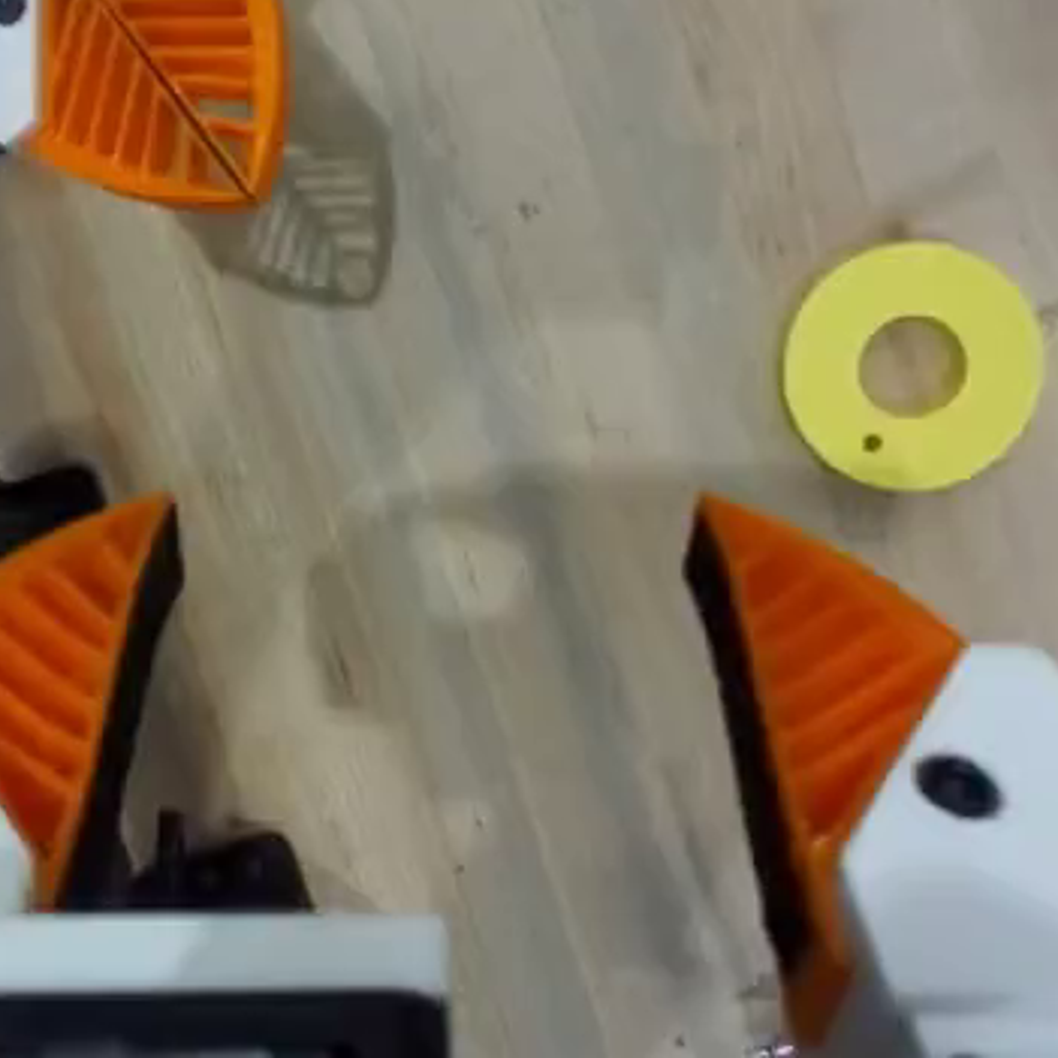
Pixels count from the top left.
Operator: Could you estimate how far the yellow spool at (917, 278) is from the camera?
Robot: It's 39.3 centimetres away.
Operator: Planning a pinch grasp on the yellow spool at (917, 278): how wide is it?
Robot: Close to 8.8 centimetres.
